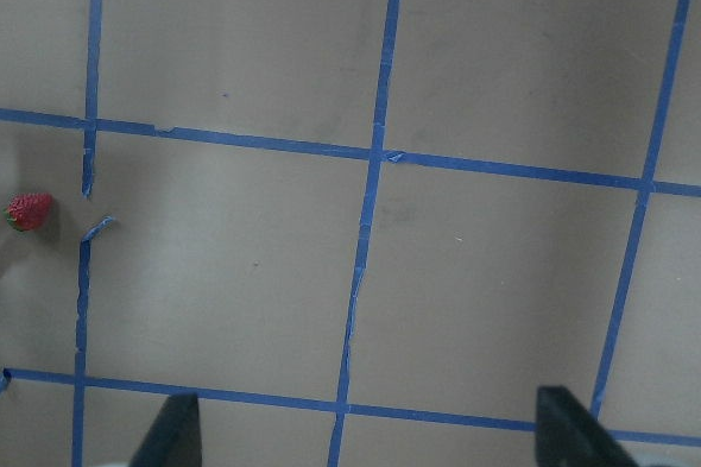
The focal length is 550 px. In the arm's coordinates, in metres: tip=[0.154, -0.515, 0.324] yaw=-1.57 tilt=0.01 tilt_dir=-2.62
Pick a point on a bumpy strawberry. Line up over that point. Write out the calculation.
Bumpy strawberry: at (26, 213)
Spot straight below the gripper: (337, 226)
Error right in the picture: about -0.257 m
Error up in the picture: about 0.023 m
Picture right, in the arm's axes = (cos(yaw), sin(yaw)) = (cos(-1.57), sin(-1.57)) = (0.001, -1.000)
Picture up, in the arm's axes = (-sin(yaw), cos(yaw)) = (1.000, 0.001)
Move = error right * picture right + error up * picture up = -0.257 * (0.001, -1.000) + 0.023 * (1.000, 0.001) = (0.023, 0.257) m
Goal = tip + move = (0.154, -0.515) + (0.023, 0.257) = (0.177, -0.258) m
Distance to move = sqrt(0.023^2 + 0.257^2) = 0.258 m
Lined up before the move (within 0.02 m)? 0.258 >= 0.02, so no
